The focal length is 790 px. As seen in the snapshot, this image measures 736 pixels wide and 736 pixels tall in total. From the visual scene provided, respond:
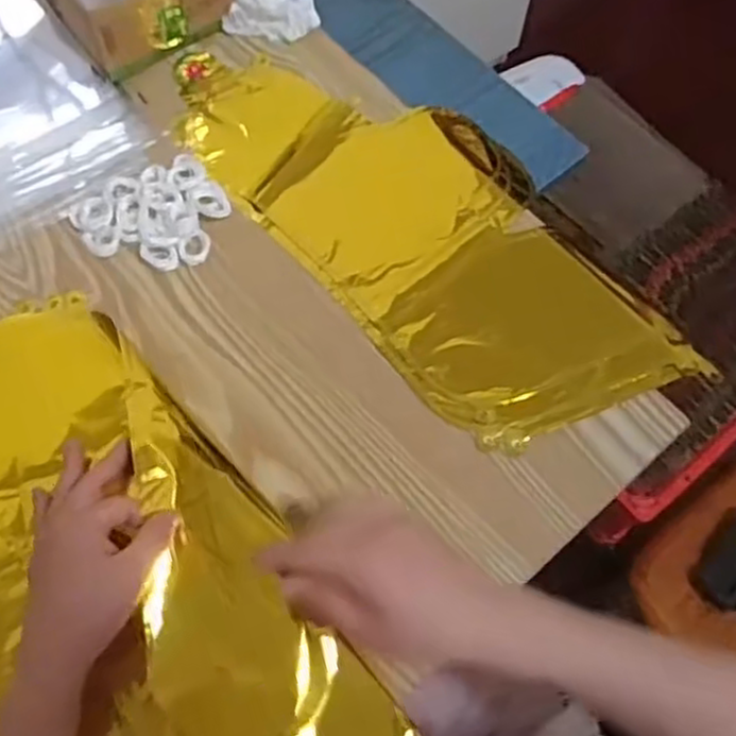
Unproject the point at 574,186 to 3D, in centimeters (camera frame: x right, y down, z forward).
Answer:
(23.0, -20.2, 87.3)

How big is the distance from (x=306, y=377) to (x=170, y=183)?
0.191m

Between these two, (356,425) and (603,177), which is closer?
(356,425)

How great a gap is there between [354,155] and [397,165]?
35 millimetres

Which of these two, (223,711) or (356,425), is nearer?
(223,711)

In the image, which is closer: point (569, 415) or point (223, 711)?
point (223, 711)

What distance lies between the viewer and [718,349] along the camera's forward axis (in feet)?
2.743

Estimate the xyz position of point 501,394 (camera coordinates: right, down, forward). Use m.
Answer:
(0.093, 0.018, 0.542)

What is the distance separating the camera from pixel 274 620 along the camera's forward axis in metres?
0.467

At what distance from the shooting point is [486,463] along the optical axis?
0.525 meters

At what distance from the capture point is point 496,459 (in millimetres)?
525

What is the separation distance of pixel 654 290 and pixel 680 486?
0.217 metres

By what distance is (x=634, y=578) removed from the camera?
83.9cm

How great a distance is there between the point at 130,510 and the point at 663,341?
0.383m

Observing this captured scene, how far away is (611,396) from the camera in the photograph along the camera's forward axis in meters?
0.546

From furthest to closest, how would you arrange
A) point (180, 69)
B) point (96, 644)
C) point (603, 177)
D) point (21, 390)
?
point (603, 177)
point (180, 69)
point (21, 390)
point (96, 644)

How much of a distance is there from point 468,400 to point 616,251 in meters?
0.406

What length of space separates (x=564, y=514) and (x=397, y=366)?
0.150 m

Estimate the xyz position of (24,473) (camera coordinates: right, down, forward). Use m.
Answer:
(-0.225, 0.069, 0.518)

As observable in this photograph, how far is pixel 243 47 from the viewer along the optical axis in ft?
2.198

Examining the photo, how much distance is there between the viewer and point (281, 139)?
2.049ft

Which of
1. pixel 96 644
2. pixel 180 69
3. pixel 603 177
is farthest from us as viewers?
pixel 603 177

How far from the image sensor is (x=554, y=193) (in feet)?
2.834
